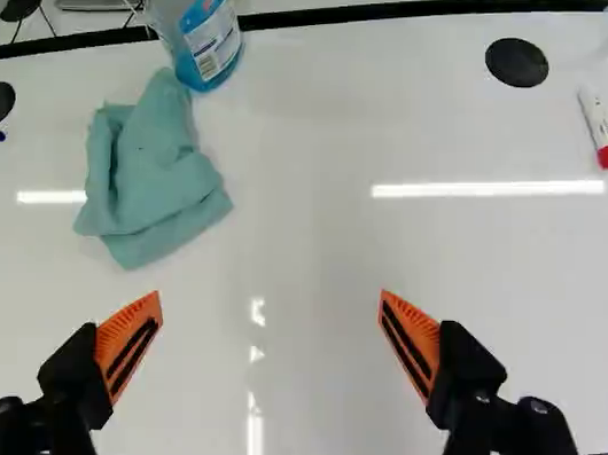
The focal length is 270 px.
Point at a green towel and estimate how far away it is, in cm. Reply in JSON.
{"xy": [155, 193], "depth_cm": 33.6}
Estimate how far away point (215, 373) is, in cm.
32.3
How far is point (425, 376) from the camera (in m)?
0.125
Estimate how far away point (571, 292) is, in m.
0.314
